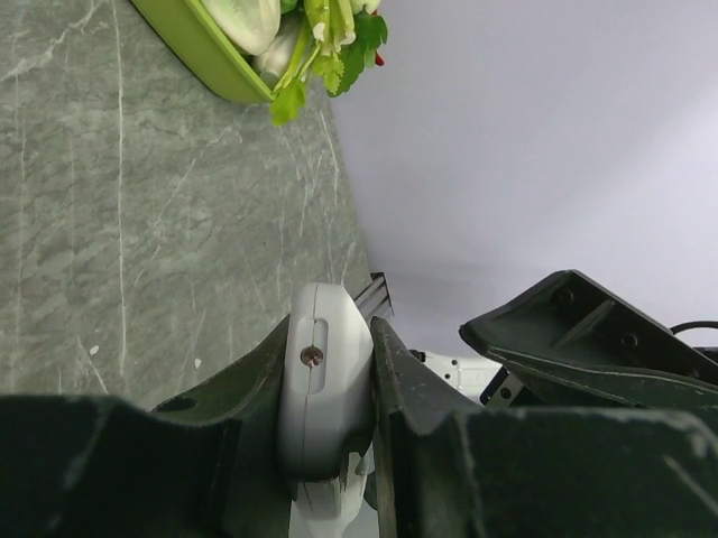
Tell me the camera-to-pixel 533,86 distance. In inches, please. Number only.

25.3

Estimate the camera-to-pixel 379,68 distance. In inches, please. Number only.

28.2

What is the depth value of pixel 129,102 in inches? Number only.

15.4

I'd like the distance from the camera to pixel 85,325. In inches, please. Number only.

13.3

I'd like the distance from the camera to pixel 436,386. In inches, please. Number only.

3.4

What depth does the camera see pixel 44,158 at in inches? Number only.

12.6

